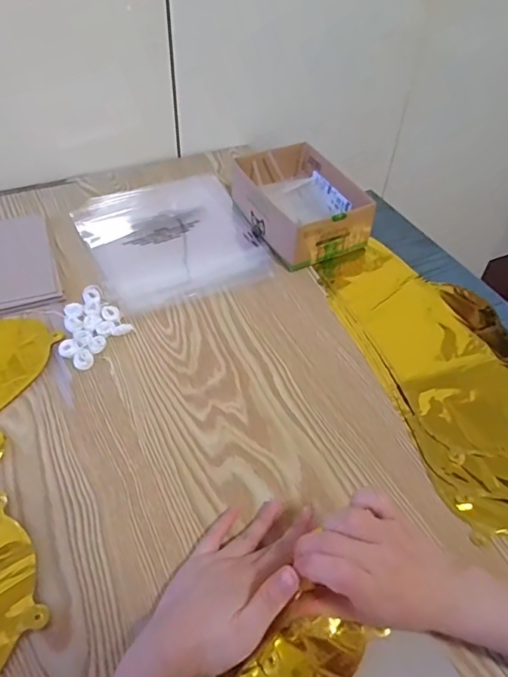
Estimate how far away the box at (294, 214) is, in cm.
69.8
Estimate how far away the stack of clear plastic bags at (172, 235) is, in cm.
68.6
